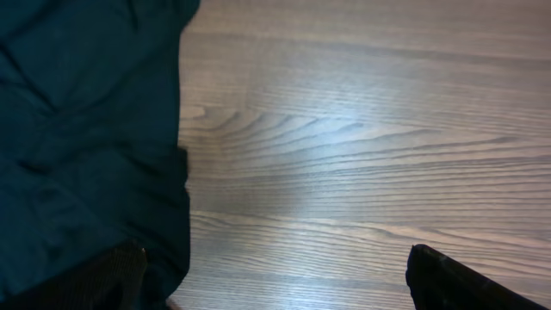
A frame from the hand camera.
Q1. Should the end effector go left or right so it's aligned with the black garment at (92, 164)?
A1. left

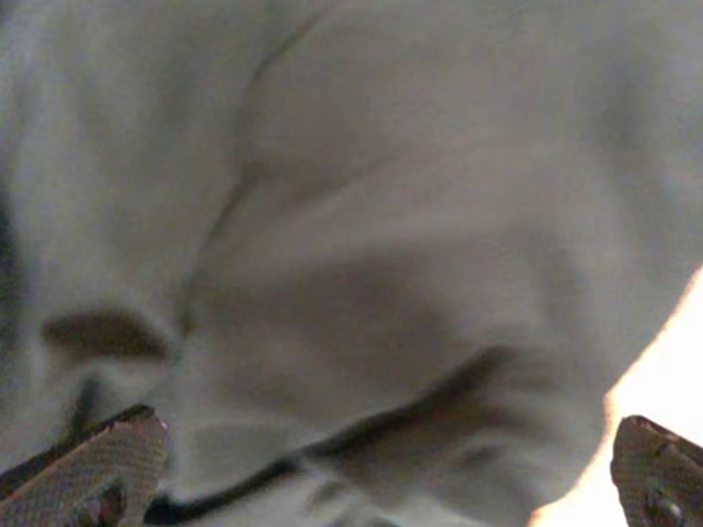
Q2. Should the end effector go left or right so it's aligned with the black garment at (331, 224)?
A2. left

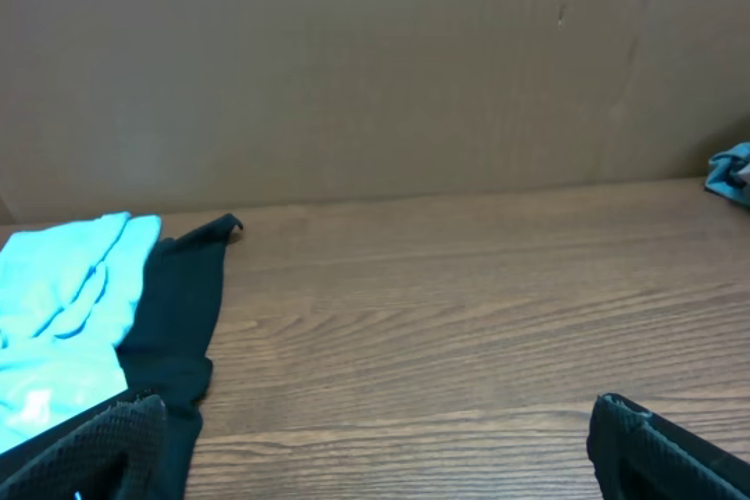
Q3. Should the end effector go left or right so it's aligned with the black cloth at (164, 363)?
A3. left

